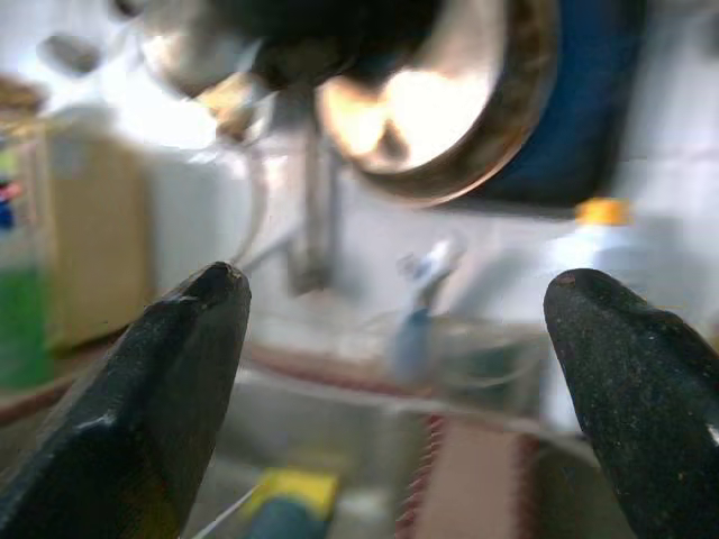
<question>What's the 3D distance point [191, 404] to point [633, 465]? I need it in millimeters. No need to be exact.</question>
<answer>70</answer>
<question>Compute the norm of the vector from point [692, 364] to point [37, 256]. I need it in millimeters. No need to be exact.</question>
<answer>582</answer>
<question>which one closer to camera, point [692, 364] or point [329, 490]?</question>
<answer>point [692, 364]</answer>
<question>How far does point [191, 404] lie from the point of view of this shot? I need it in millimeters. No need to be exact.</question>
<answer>70</answer>
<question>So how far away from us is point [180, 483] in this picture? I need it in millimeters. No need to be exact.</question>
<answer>68</answer>
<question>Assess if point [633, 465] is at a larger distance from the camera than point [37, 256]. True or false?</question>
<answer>False.</answer>
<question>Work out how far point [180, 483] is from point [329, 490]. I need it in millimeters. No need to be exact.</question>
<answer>527</answer>
